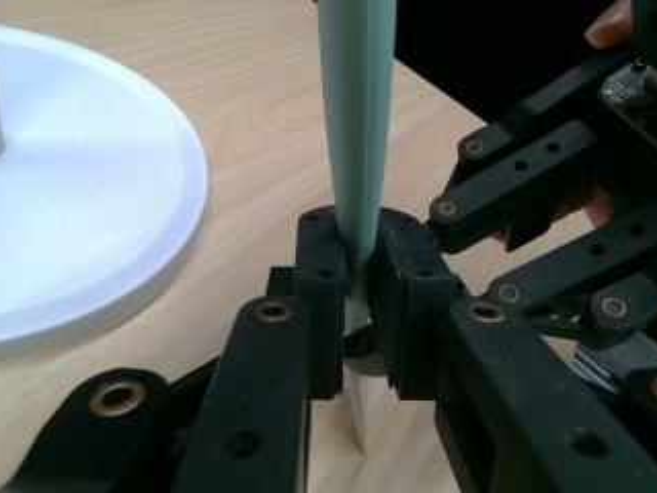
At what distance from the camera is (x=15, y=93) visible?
0.23 metres

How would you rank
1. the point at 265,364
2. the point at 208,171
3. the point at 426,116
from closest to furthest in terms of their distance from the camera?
the point at 265,364 < the point at 208,171 < the point at 426,116

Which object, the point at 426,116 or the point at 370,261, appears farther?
the point at 426,116

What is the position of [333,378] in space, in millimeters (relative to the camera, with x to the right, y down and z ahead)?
(1, 24, 82)

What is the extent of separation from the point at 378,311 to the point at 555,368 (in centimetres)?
4.1

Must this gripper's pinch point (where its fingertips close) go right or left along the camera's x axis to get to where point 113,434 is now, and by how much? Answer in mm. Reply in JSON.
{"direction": "left", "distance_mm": 35}

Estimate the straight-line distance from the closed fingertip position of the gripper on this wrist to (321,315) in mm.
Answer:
33

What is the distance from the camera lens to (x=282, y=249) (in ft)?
0.81

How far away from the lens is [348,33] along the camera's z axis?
2.54 inches

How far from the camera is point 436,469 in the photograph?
19.8cm

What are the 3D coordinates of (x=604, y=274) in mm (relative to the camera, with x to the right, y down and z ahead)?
(67, 7, 107)

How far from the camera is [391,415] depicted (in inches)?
8.16

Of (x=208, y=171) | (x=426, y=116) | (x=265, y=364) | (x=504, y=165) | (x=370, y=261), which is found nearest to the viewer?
(x=265, y=364)

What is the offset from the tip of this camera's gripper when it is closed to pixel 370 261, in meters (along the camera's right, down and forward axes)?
(0.001, -0.004, -0.011)

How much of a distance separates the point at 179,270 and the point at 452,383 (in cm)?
16.6

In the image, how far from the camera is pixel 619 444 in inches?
1.94

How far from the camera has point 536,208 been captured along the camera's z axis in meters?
0.14

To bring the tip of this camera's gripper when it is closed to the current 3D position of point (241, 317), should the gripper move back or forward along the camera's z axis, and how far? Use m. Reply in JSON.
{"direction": "back", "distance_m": 0.040}

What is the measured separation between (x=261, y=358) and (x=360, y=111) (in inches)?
1.67

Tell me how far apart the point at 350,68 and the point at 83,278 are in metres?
0.16

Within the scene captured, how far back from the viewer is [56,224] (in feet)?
0.64

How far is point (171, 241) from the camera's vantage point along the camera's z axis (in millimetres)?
210

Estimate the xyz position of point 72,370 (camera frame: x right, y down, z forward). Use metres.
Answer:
(-0.098, 0.048, 0.169)

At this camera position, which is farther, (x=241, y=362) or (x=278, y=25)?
(x=278, y=25)

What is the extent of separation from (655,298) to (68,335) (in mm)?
194

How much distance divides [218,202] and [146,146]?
49 mm

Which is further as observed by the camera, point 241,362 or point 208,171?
point 208,171
